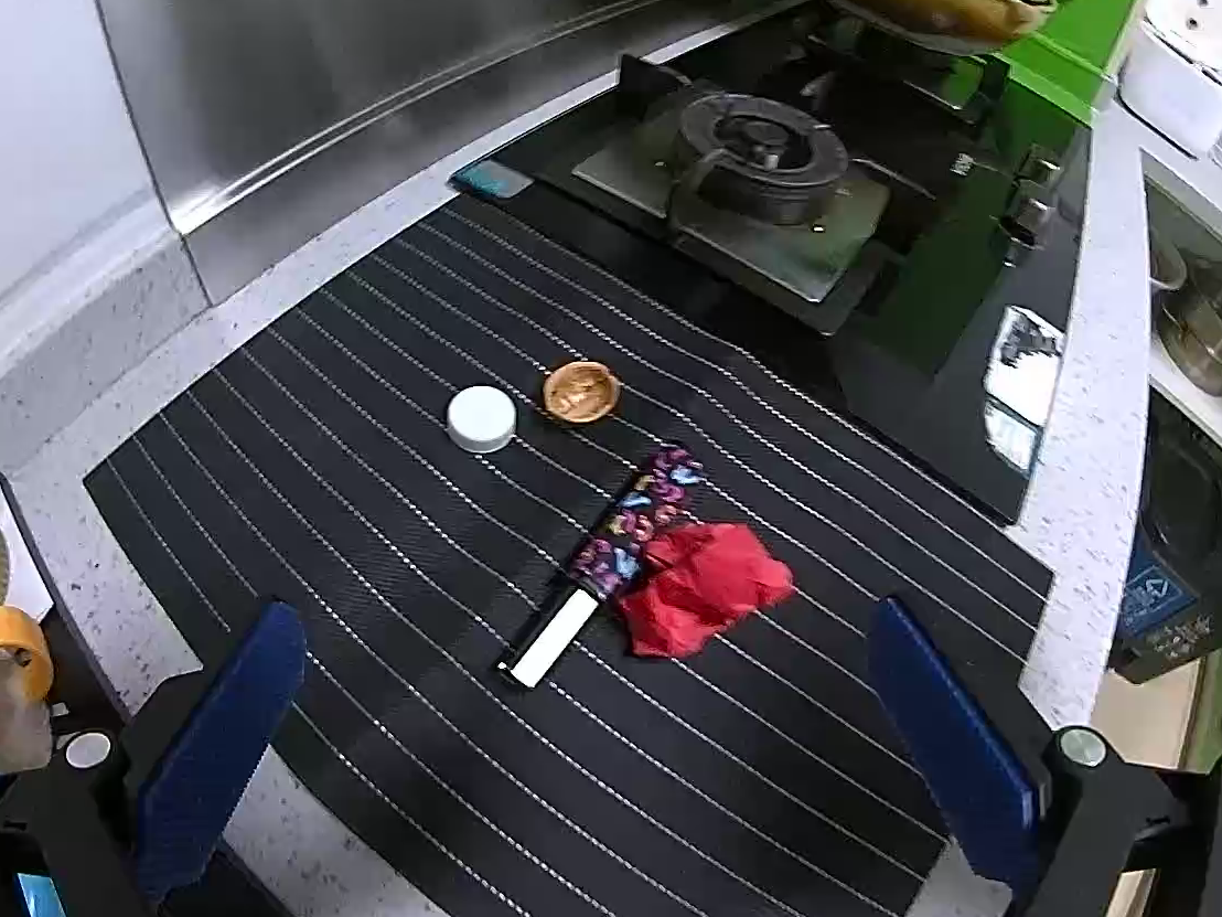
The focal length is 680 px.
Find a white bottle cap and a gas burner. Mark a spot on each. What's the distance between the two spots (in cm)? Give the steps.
White bottle cap: pixel (478, 417), depth ≈ 31.9 cm
Gas burner: pixel (772, 163), depth ≈ 42.3 cm
Offset across the image ≈ 24.5 cm
Depth offset = 42.3 - 31.9 = 10.4 cm
Straight-line distance = √(offset across the image² + depth offset²) = √(24.5² + 10.4²) = 26.6 cm
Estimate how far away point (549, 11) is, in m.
0.468
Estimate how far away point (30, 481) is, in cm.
28.7
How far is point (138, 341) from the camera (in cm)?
33.2
